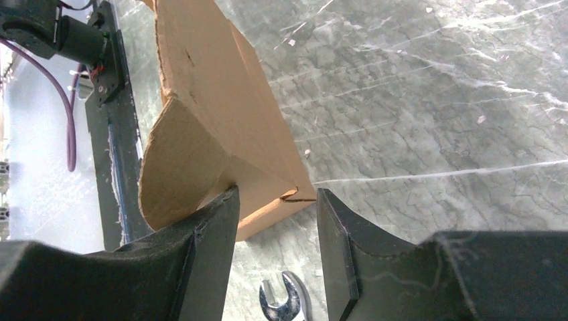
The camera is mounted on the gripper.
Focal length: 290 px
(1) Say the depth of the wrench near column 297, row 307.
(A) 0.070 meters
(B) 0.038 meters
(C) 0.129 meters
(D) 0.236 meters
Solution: D
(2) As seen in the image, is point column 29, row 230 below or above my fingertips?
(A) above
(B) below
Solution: B
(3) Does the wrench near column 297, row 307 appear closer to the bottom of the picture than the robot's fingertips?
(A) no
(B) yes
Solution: B
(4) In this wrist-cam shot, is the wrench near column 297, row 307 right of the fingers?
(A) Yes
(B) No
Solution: A
